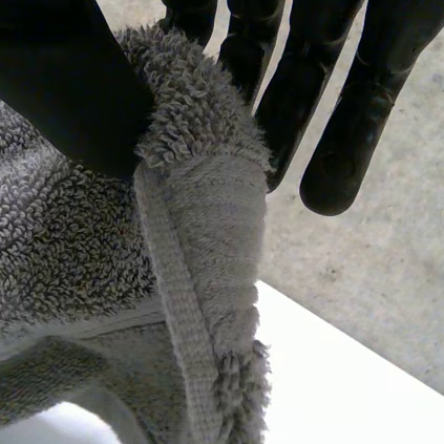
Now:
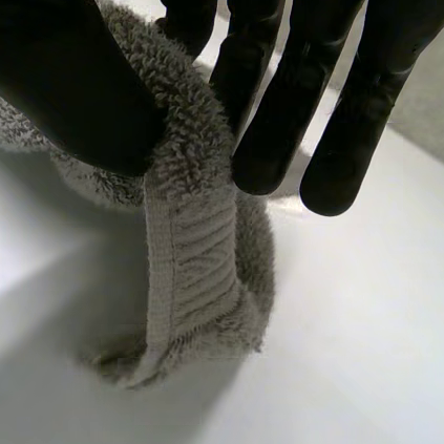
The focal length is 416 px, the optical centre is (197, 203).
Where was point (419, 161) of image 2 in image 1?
[399, 385]
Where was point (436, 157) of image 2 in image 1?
[414, 376]
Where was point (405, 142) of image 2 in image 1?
[382, 362]
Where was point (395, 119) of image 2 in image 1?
[367, 337]
